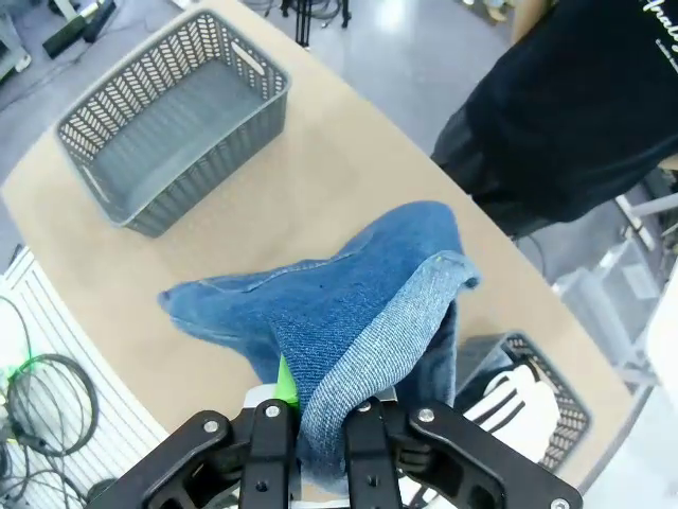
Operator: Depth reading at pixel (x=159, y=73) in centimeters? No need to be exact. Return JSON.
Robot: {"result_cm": 52}
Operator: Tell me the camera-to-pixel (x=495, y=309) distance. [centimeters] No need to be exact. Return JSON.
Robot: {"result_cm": 58}
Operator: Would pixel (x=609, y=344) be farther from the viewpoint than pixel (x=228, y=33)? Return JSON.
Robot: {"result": true}
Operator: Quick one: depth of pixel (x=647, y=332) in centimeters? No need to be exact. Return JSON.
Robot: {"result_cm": 61}
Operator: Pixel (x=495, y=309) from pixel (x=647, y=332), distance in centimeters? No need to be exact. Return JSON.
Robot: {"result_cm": 41}
